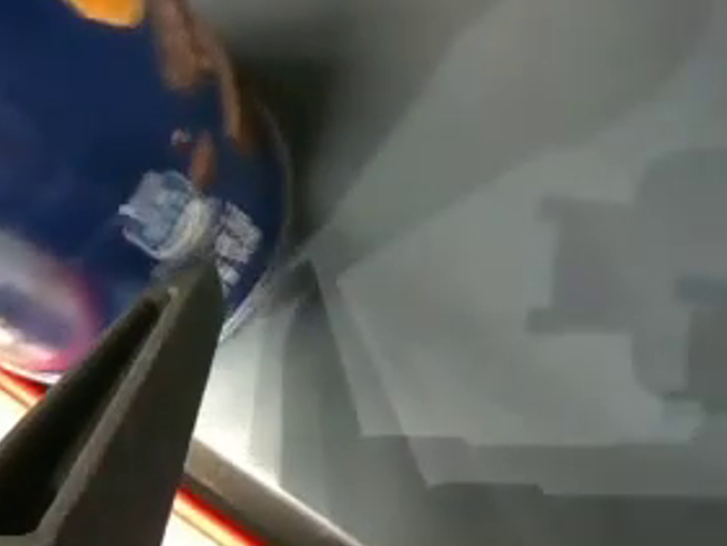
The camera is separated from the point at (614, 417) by 141 mm.
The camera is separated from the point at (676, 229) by 149 mm.
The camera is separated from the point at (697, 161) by 153 mm.
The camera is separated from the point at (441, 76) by 167 mm.
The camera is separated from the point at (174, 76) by 112 mm.
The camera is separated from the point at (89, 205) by 108 mm.
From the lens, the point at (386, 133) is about 165 mm away.
